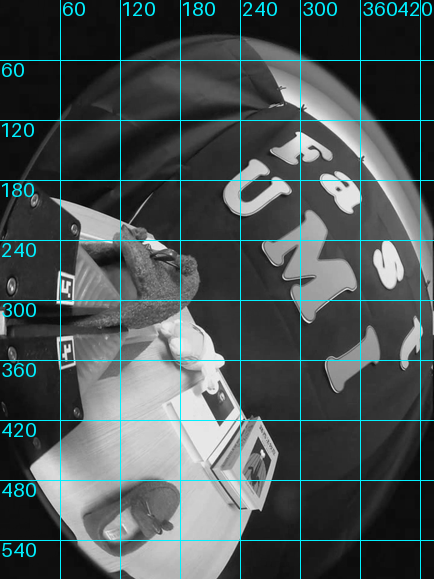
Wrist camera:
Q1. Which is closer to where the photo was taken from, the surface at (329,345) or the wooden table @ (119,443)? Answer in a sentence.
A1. The wooden table @ (119,443) is in front.

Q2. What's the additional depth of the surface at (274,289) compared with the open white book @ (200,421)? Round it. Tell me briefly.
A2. 0.31 m behind.

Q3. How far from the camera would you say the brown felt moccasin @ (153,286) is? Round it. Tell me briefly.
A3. Roughly 0.14 m from the viewpoint.

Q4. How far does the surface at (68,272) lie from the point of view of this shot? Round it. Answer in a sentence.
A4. It's roughly 0.06 m from the lens.

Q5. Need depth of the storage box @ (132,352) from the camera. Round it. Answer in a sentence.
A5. It's about 0.24 m away.

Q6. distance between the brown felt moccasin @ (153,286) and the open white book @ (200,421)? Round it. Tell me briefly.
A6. Looks like 0.40 m.

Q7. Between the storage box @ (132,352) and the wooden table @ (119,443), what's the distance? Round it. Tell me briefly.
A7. Approximately 0.18 m.

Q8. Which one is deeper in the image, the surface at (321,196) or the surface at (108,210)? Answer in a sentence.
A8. The farther one is the surface at (108,210).

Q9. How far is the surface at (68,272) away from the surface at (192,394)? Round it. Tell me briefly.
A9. 0.46 m

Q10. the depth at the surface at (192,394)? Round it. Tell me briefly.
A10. Close to 0.43 m.

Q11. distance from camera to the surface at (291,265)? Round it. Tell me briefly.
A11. Maybe 0.68 m.

